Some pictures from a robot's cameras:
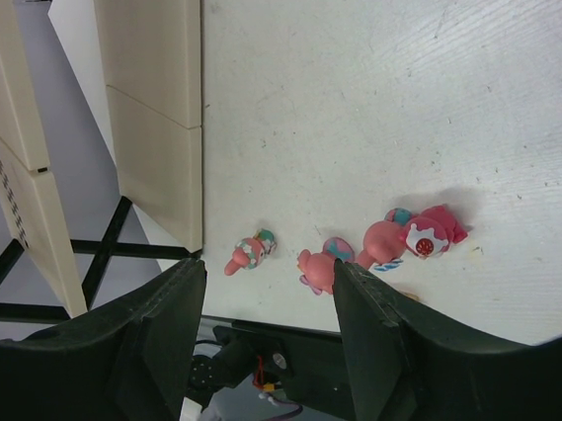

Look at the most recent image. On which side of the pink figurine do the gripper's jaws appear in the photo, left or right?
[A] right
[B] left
[B]
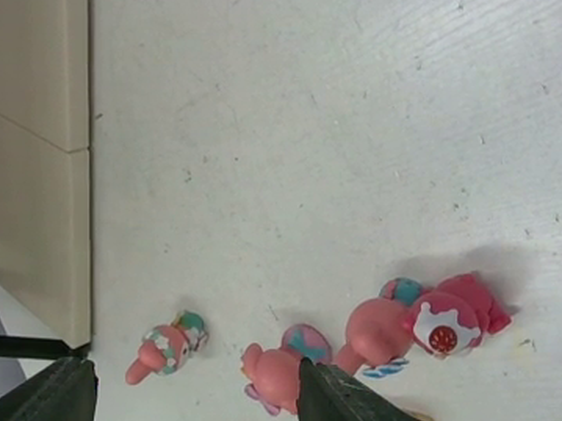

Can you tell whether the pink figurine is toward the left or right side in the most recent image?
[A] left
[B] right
[B]
